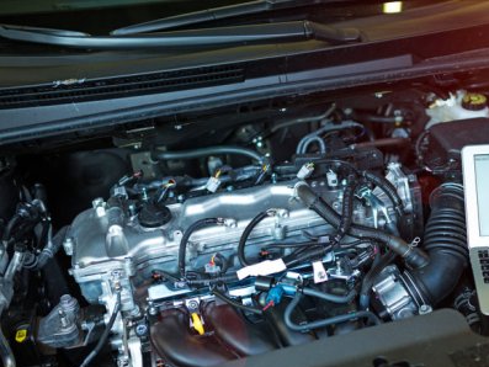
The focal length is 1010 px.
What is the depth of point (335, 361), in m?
1.56
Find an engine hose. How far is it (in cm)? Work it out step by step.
Position in the image: (361, 230)
Edges: (296, 192), (426, 264)
Span in pixels = sqrt((426 - 296)^2 + (264 - 192)^2) = 149 px
Real span ≈ 26.7 cm
Distance = focal length * real span / span in pixels = 1010 * 26.7 / 149 = 181.0 cm
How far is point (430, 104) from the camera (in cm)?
219.5
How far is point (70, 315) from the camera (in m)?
1.74
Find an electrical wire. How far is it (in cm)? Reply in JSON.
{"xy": [89, 355], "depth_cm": 174.5}
